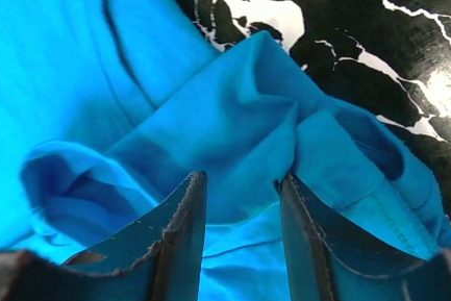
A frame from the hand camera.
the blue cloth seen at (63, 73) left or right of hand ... left
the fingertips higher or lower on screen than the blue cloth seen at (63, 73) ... lower
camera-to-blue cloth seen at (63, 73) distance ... 20.5 centimeters
